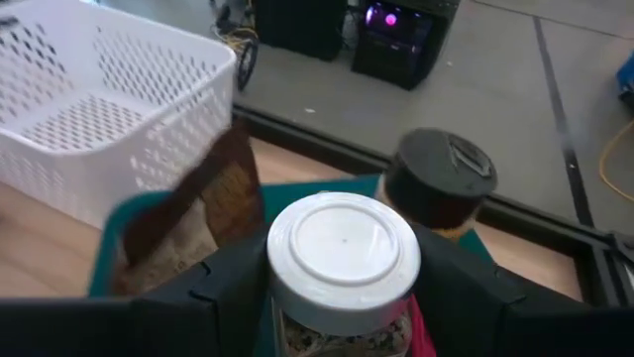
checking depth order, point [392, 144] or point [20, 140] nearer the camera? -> Point [20, 140]
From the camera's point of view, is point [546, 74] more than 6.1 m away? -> No
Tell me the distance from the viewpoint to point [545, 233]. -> 0.26 m
